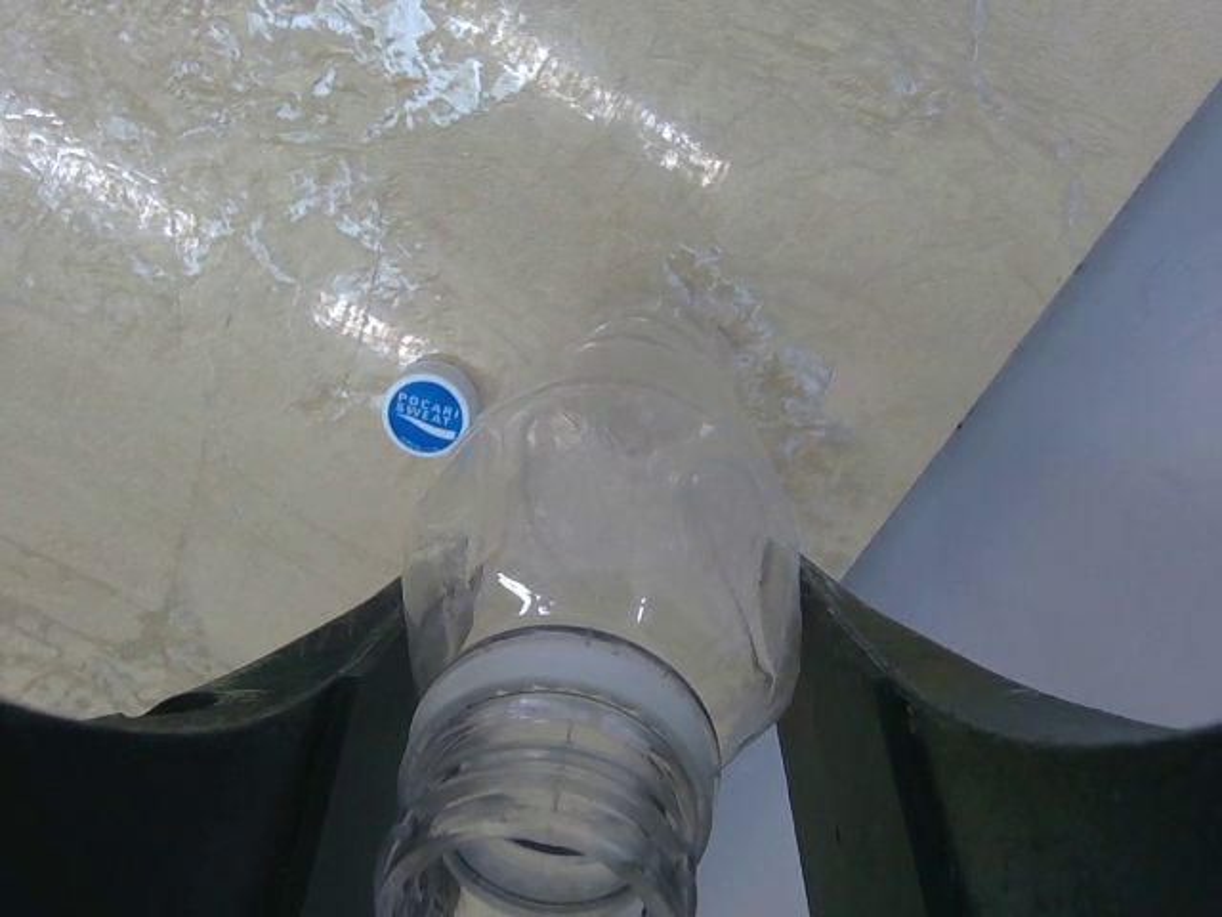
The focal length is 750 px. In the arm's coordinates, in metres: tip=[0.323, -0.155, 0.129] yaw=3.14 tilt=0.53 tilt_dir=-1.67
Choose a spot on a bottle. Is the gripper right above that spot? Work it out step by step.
Bottle: pixel (600, 577)
Where the gripper would land: (619, 560)
Offset right in the image ~ -0.004 m
Offset up in the image ~ 0.012 m (measured in the arm's xy plane; from this camera angle, the point appears below the landing spot)
Image right, in the arm's axes = (cos(yaw), sin(yaw)) = (cos(3.14), sin(3.14)) = (-1.000, 0.002)
Image up, in the arm's axes = (-sin(yaw), cos(yaw)) = (-0.002, -1.000)
Move = offset right * image right + offset up * image up = -0.004 * (-1.000, 0.002) + 0.012 * (-0.002, -1.000) = (0.004, -0.012) m
Target = tip + move = (0.323, -0.155) + (0.004, -0.012) = (0.327, -0.167) m
Length of the move = sqrt(0.004**2 + (-0.012)**2) = 0.013 m
Lined up (within 0.02 m)? 0.013 < 0.02, so yes
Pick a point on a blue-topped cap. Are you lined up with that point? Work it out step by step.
Blue-topped cap: pixel (430, 405)
Where the gripper would land: (619, 560)
Offset right in the image ~ -0.058 m
Offset up in the image ~ 0.003 m
Image right, in the arm's axes = (cos(yaw), sin(yaw)) = (cos(3.14), sin(3.14)) = (-1.000, 0.002)
Image up, in the arm's axes = (-sin(yaw), cos(yaw)) = (-0.002, -1.000)
Move = offset right * image right + offset up * image up = -0.058 * (-1.000, 0.002) + 0.003 * (-0.002, -1.000) = (0.058, -0.003) m
Target = tip + move = (0.323, -0.155) + (0.058, -0.003) = (0.381, -0.158) m
Length of the move = sqrt(0.058**2 + (-0.003)**2) = 0.058 m
Lined up (within 0.02 m)? 0.058 >= 0.02, so no
